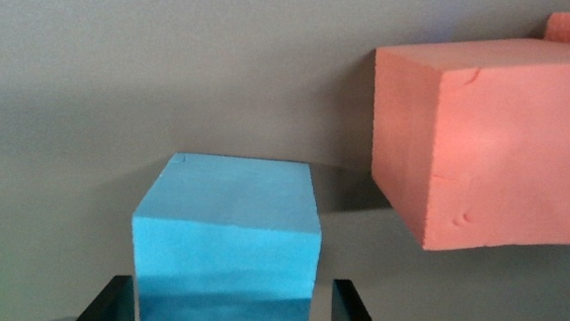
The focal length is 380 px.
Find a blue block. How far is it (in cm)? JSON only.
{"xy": [228, 234], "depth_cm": 12.0}
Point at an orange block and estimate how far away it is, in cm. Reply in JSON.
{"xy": [472, 143], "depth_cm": 11.0}
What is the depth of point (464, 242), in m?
0.12
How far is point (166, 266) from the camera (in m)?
0.12
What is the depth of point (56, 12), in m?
0.15
